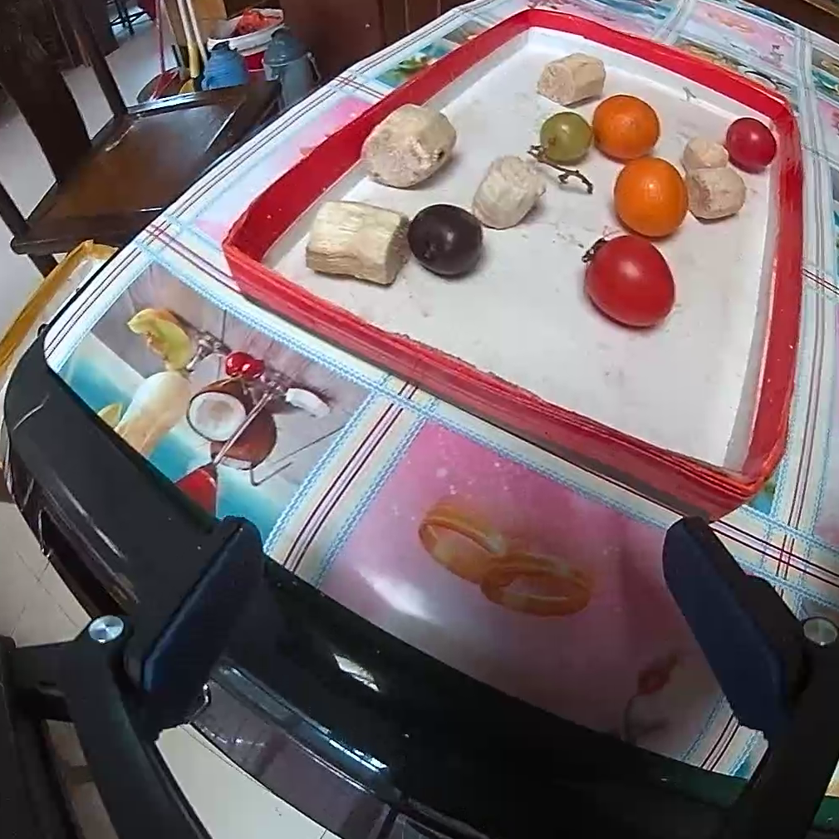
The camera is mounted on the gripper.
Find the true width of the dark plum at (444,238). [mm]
I'd put it at 28 millimeters.

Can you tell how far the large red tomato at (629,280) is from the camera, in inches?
The large red tomato at (629,280) sits about 6.5 inches away.

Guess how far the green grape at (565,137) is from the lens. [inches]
Somewhere near 8.7 inches.

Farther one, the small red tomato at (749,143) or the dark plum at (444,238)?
The small red tomato.

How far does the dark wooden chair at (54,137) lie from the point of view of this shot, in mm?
Estimated at 605 millimeters.

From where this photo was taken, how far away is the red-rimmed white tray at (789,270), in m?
Approximately 0.176 meters.

